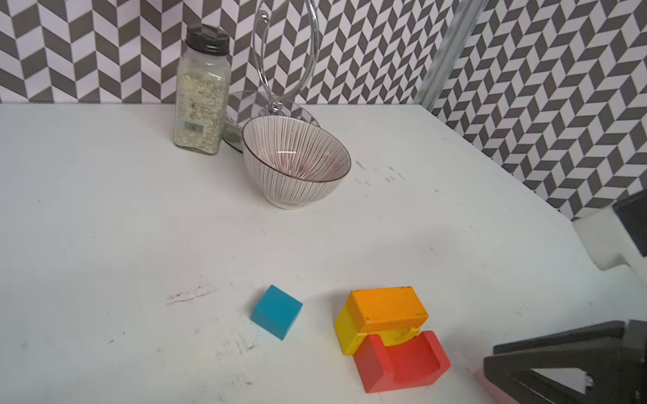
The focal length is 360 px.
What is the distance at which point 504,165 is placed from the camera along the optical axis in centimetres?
74.6

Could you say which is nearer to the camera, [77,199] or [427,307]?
[77,199]

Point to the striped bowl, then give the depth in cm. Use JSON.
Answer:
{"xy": [287, 179], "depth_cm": 33.0}

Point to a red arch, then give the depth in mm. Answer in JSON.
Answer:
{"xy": [399, 362], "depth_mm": 271}

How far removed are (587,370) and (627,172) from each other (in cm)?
52.5

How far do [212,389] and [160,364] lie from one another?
0.124 feet

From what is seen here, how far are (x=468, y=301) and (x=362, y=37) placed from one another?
459mm

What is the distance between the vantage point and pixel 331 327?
0.953 ft

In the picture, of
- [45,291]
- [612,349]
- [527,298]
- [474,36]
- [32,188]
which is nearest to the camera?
[612,349]

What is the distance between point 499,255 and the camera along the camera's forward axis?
46.0 centimetres

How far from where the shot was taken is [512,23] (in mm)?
715

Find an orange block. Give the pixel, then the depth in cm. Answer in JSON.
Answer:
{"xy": [385, 309], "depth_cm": 26.8}

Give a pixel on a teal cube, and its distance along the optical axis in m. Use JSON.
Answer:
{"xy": [276, 311], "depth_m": 0.266}

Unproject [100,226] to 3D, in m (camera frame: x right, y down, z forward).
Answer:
(-0.187, 0.021, 0.286)

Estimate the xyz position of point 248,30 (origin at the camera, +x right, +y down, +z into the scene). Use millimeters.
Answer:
(-105, -221, 525)

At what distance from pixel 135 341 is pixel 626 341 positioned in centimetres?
29.7

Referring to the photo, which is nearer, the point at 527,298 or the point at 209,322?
the point at 209,322

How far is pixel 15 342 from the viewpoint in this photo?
198 millimetres

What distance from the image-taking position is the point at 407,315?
27.1 cm

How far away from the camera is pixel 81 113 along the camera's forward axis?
39.6 centimetres

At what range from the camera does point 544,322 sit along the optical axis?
389 mm
